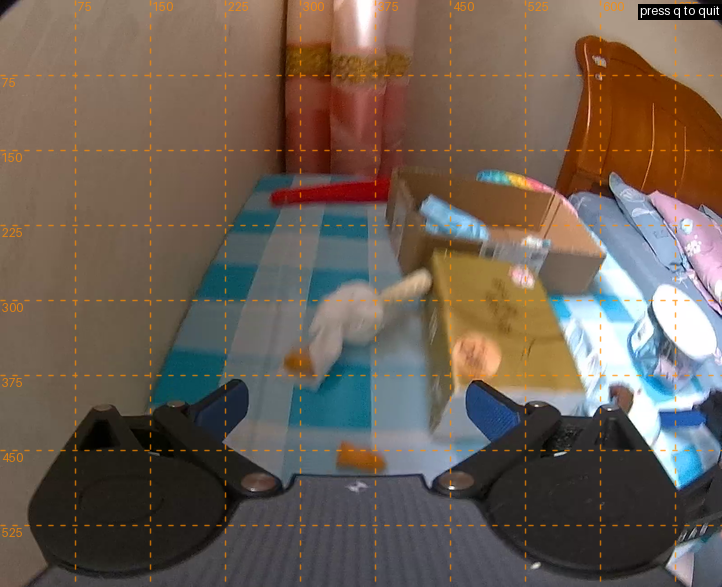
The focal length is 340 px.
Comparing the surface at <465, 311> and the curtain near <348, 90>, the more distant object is the curtain near <348, 90>.
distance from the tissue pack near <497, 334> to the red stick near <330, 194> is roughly 31.1 cm
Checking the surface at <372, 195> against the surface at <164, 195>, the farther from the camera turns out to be the surface at <372, 195>.
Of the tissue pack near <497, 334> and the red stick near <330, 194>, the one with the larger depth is the red stick.
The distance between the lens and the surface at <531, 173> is 112.0 cm.
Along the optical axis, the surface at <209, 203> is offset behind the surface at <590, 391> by 12.2 cm.
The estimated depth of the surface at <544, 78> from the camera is 85.2 cm.
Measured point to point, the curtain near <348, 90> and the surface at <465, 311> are 43.5 cm apart.
